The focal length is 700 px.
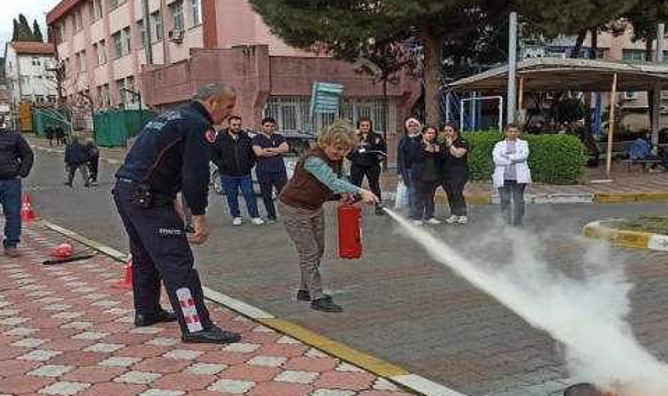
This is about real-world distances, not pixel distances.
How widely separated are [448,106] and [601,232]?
1677 centimetres

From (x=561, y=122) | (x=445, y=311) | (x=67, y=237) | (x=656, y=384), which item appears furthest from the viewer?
(x=561, y=122)

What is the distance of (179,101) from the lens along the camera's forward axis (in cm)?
2819

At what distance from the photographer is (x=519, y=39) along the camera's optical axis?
81.6 feet

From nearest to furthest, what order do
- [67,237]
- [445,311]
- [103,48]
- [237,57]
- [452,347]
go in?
[452,347], [445,311], [67,237], [237,57], [103,48]

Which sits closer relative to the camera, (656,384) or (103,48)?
(656,384)

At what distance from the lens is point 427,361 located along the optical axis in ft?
14.8

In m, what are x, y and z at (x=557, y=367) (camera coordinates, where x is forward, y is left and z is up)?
(4.37, -1.39, -1.06)

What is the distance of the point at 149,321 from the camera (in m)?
5.26

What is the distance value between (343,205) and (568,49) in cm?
3488

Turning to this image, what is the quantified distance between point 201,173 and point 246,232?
6.26 metres

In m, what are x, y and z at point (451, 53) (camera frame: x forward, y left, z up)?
(26.88, -4.37, 5.39)

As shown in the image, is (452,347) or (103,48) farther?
(103,48)

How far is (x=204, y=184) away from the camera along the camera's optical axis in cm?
449

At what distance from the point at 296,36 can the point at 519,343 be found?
16049 mm

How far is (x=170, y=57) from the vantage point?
3423 cm

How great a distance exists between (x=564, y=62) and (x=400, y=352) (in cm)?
1386

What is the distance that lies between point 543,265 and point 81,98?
45513mm

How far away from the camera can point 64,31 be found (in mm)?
54239

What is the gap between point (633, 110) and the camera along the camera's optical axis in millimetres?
50576

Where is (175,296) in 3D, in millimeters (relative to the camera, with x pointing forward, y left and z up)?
(4693, 1081, -668)

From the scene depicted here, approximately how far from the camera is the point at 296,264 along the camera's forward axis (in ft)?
26.0

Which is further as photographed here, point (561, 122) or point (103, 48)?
point (103, 48)
